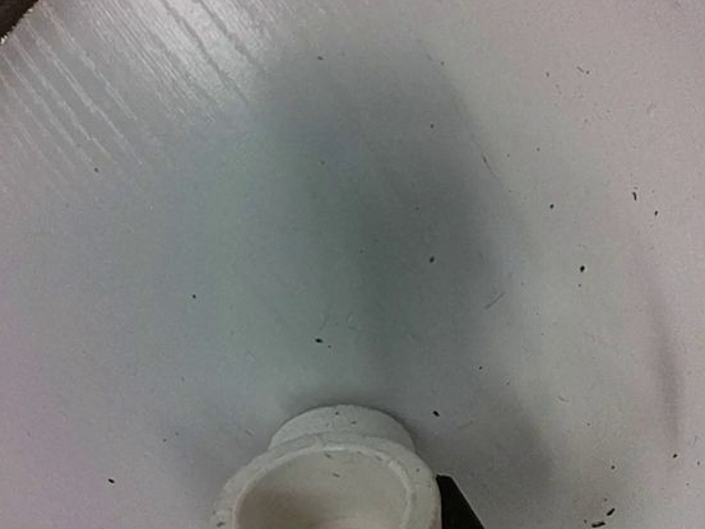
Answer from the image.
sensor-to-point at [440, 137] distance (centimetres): 8.2
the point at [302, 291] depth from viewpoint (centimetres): 9.0
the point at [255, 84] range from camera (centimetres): 7.3
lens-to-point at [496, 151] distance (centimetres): 8.4
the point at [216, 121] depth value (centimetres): 7.5
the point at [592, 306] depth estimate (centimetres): 10.3
